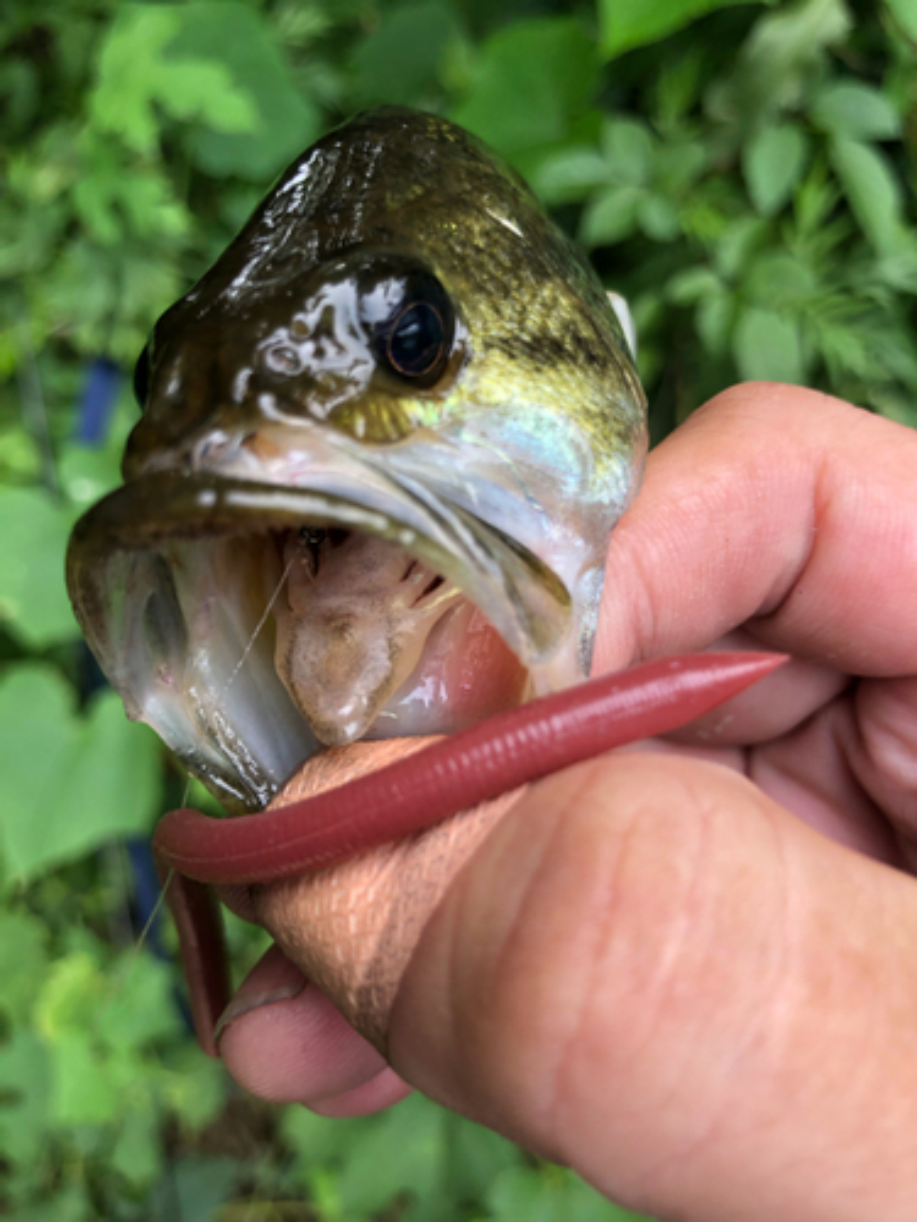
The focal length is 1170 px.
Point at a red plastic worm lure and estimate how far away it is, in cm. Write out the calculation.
Location: (424, 795)
Edges: (174, 907), (771, 653)
Span in pixels = sqrt((771 - 174)^2 + (907 - 653)^2) = 649 px
Actual span: about 7.9 cm
Distance = focal length * actual span / span in pixels = 1170 * 7.9 / 649 = 14.2 cm
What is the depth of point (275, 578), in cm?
16.6
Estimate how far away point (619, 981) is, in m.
0.13
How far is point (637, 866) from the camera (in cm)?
12.8
